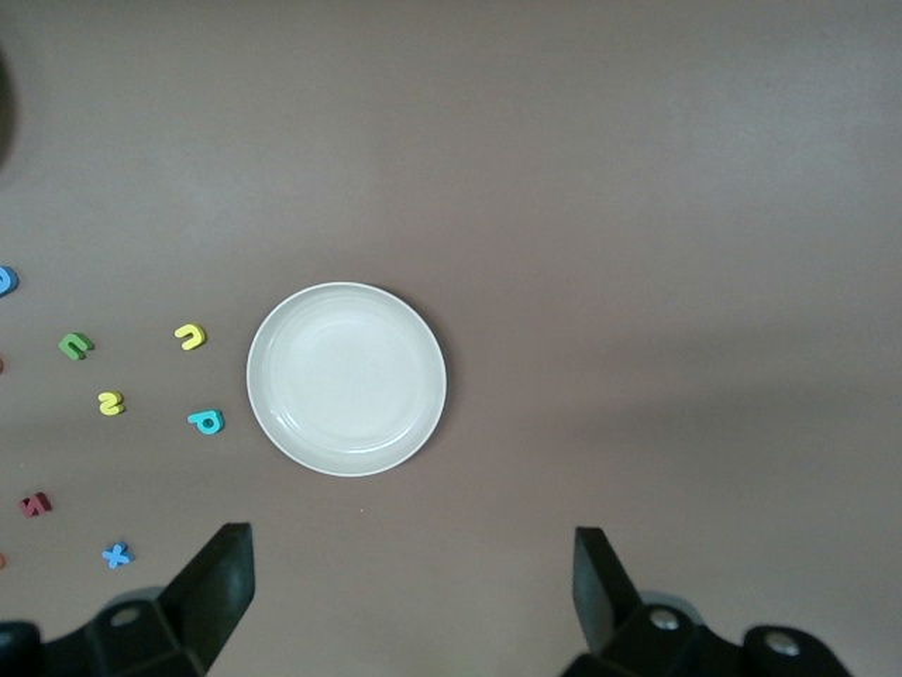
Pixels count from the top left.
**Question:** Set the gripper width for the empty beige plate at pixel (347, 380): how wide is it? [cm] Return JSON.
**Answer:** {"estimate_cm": 19.9}

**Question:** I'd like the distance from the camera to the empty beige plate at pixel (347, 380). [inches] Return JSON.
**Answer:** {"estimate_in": 22.1}

